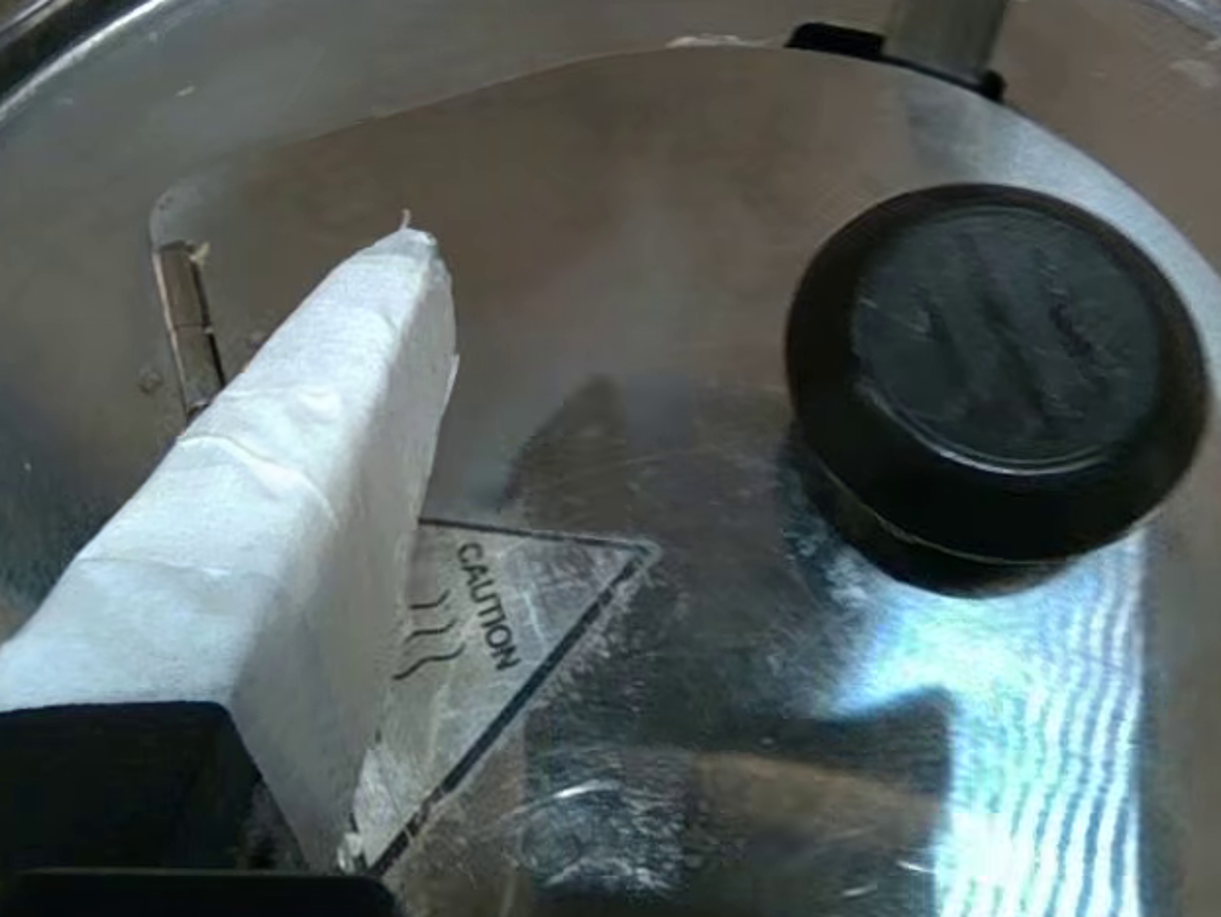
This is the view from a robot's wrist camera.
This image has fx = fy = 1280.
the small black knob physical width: 40 mm
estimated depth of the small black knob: 124 mm
